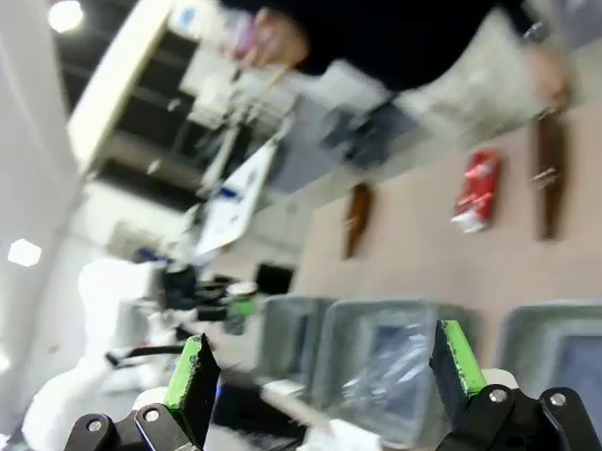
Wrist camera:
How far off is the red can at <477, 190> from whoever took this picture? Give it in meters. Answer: 0.61 meters
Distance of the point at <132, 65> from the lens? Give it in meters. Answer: 4.96 meters
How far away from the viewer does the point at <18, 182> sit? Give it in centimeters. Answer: 277 centimeters
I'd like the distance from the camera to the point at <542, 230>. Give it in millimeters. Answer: 482 millimeters
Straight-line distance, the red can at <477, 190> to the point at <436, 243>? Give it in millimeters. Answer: 149 millimeters
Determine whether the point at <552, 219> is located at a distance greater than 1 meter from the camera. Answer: no
